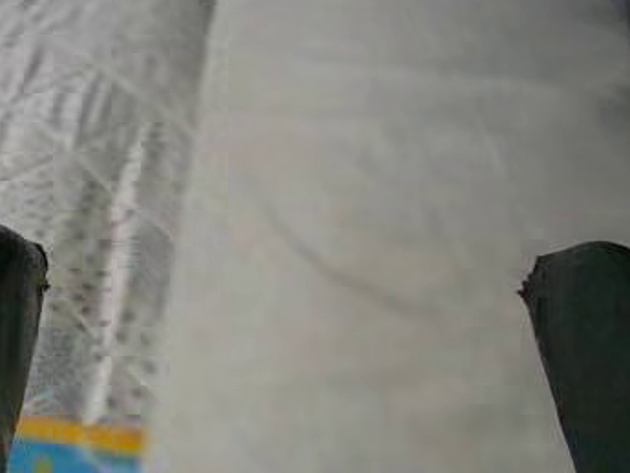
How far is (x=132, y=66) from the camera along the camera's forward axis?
0.707 metres

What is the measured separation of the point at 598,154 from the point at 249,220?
17.0cm

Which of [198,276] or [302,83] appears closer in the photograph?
[198,276]

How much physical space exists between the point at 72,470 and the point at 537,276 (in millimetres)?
368

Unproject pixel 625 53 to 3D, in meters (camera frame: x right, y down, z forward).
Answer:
(0.178, -0.106, 0.452)

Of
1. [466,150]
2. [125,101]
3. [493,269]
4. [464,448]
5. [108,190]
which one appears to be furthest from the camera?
[125,101]

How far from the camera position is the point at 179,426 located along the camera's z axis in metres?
0.335

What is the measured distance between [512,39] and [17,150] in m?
0.404

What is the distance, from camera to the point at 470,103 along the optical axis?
39.7 centimetres

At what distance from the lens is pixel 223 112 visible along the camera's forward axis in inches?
19.23

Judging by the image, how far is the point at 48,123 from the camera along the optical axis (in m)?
0.639

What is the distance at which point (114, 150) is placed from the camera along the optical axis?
24.37 inches

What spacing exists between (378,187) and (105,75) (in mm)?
428

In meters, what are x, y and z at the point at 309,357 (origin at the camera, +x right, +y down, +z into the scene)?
(-0.003, 0.050, 0.309)

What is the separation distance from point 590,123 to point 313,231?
15.1 centimetres

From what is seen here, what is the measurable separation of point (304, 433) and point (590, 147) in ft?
0.648

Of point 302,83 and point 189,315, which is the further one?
point 302,83

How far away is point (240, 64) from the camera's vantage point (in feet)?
1.703

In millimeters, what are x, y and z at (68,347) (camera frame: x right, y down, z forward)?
(-163, 74, 477)

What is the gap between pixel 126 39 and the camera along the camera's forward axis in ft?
2.430

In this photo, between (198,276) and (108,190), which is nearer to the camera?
(198,276)

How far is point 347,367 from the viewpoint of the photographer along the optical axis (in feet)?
0.986

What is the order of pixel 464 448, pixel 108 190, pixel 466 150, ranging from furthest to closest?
1. pixel 108 190
2. pixel 466 150
3. pixel 464 448
